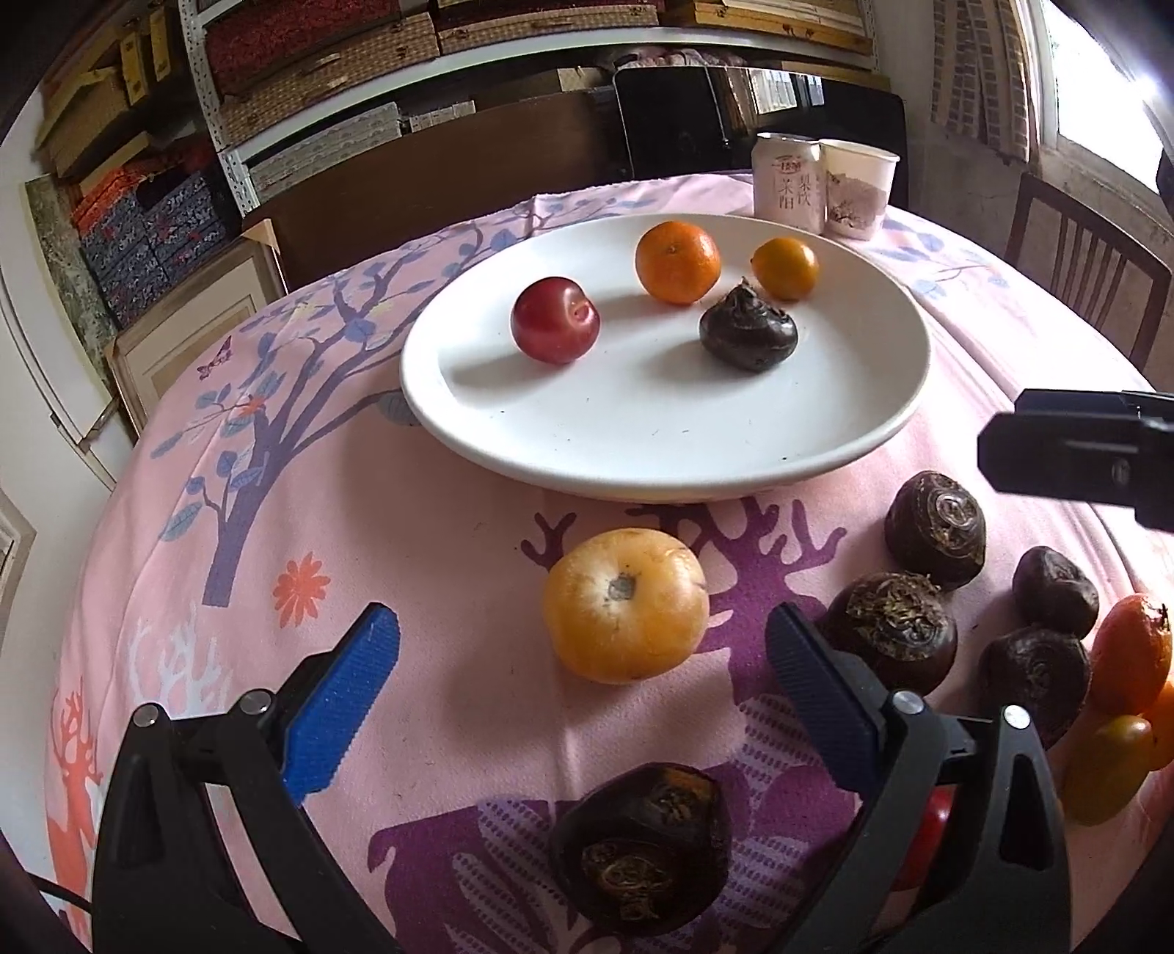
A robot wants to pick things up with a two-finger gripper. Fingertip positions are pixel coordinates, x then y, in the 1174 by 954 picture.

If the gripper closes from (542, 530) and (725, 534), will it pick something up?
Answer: No

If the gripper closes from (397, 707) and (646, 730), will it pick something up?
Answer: No

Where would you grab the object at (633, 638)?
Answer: [[519, 647], [737, 603]]

